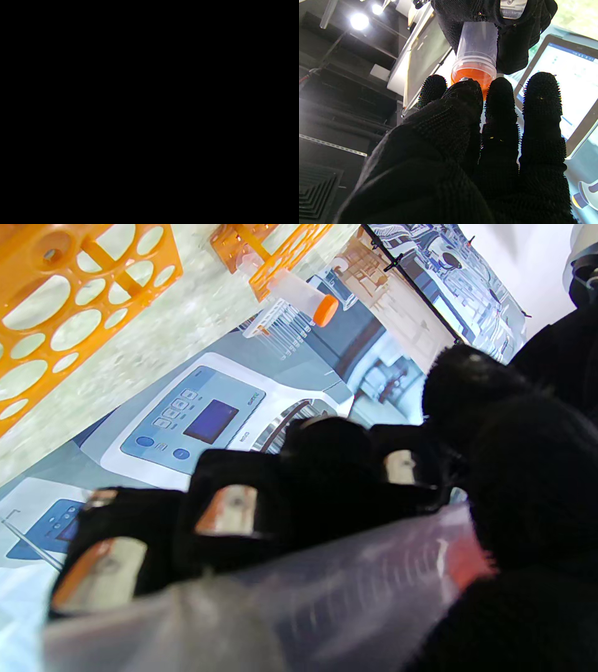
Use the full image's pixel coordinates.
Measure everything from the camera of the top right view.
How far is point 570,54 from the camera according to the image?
0.699 m

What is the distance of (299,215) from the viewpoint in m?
1.506

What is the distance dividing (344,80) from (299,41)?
1349 mm

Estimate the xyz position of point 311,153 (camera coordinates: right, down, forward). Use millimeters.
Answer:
(-1646, 495, 2099)

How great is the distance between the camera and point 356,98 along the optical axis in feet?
11.135

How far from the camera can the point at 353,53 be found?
13.867ft

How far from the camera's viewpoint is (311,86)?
2950 millimetres

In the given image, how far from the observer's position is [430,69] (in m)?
1.532

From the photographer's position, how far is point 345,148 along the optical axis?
2343 mm

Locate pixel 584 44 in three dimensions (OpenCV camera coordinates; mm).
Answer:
(559, -276, 669)

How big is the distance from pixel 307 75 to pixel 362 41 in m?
1.583

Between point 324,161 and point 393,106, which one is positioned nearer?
point 324,161

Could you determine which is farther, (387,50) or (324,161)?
(387,50)

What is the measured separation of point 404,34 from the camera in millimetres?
4237

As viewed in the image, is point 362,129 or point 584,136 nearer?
point 584,136

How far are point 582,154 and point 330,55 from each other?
4584mm

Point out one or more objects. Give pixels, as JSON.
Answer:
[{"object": "orange cap", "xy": [471, 75]}]

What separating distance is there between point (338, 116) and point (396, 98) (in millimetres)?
1180
